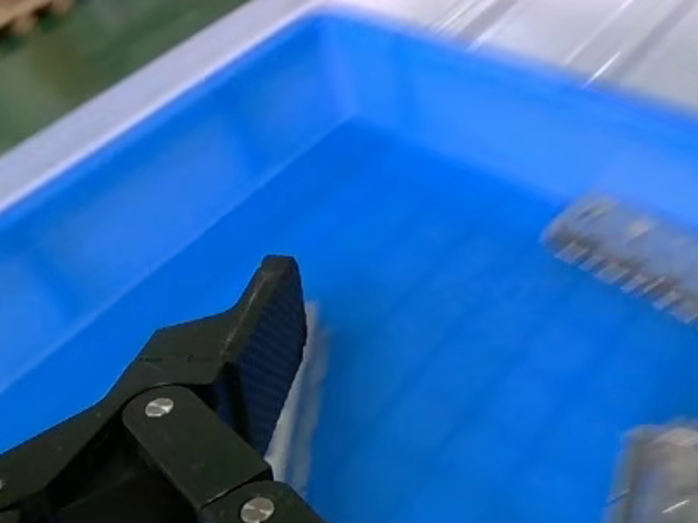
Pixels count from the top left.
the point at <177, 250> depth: 45.6 centimetres
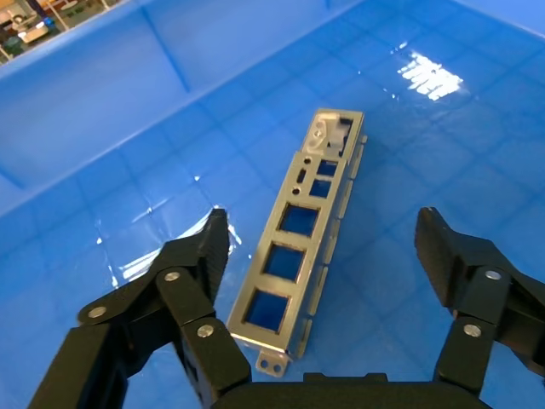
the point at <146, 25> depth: 25.0 centimetres
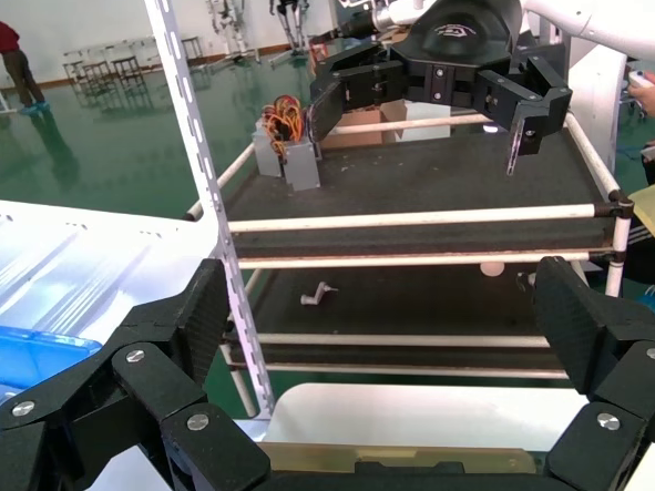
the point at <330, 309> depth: 154.8 centimetres
